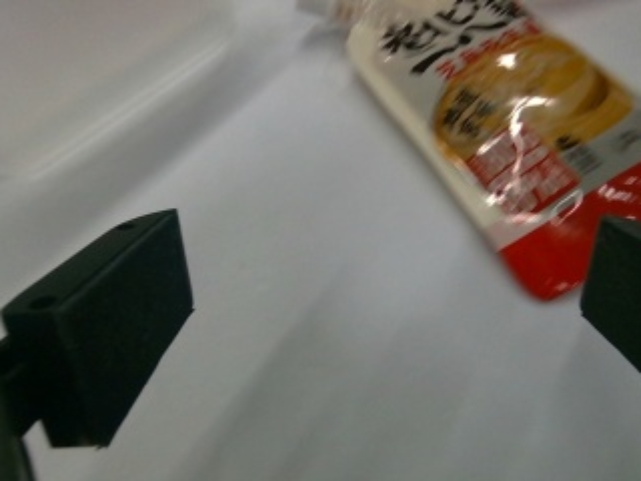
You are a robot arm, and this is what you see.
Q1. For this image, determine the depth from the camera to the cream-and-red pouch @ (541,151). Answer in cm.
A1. It's 13.8 cm away.

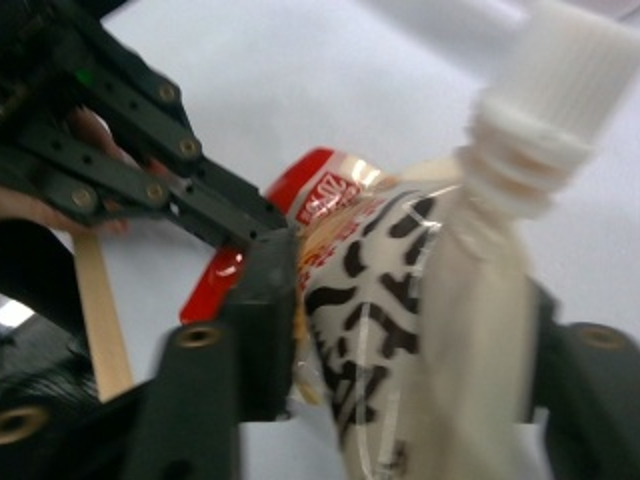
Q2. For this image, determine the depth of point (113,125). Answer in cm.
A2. It's 16.0 cm away.

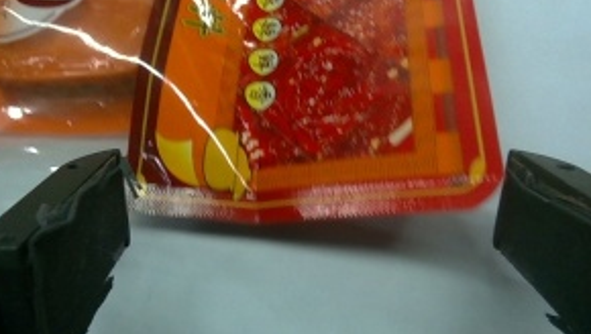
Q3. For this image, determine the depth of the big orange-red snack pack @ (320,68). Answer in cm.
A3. It's 11.7 cm away.

